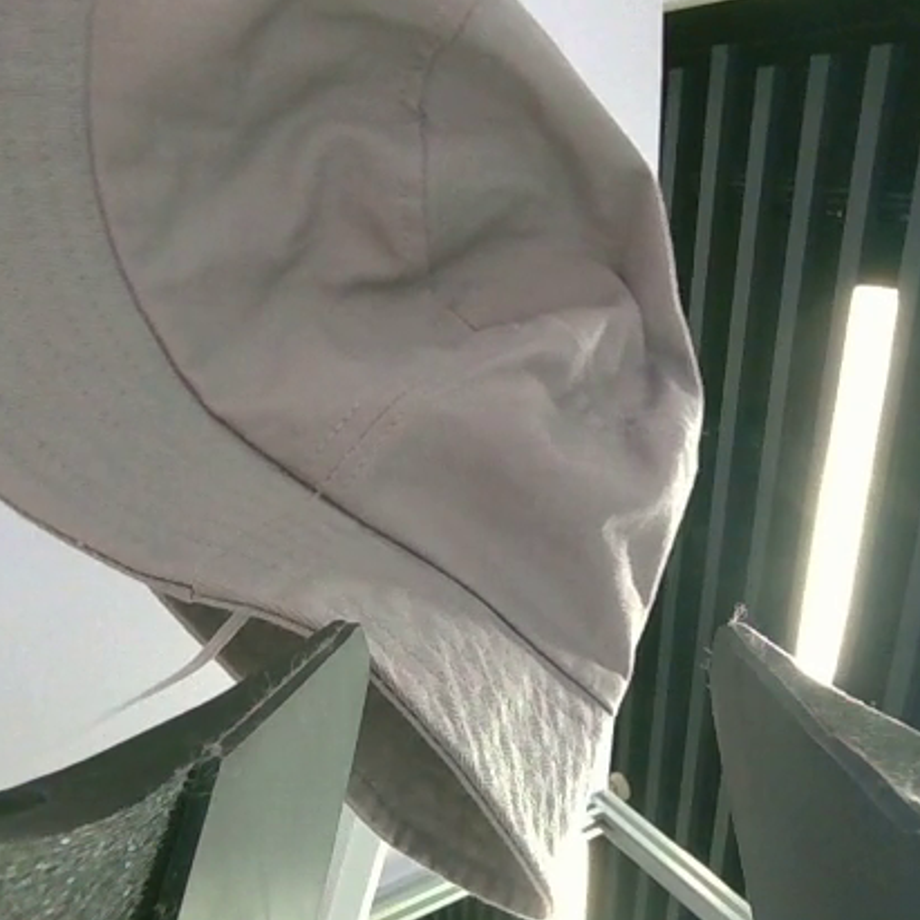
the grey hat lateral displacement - Left: 6 cm.
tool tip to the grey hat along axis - 9 cm.
